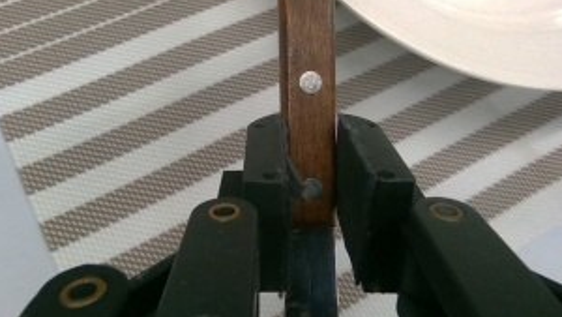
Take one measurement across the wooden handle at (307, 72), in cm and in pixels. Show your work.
Real size ≈ 1.3 cm
Opposite edges: (281, 73), (334, 72)
Size in the image = √((334 - 281)² + (73 - 72)²) = 53 px
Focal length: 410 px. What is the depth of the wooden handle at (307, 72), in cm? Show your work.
Depth = focal length × real size / size in the image = 410 × 1.3 / 53 = 10.1 cm
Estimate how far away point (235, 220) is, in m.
0.072
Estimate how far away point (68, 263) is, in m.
0.145
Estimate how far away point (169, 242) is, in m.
0.151
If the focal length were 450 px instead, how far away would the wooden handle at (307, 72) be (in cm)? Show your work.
Depth = focal length × real size / size in the image = 450 × 1.3 / 53 = 11.0 cm
